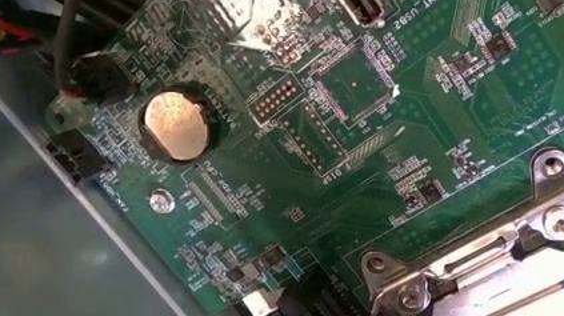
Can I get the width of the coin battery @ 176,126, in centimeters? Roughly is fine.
2 centimeters

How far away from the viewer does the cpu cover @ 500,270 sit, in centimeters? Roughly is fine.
14 centimeters

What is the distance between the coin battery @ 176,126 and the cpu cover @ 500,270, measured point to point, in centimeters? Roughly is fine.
10 centimeters

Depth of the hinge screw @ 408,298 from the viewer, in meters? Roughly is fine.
0.15 meters

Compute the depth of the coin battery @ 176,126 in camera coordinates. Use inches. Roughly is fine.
6 inches

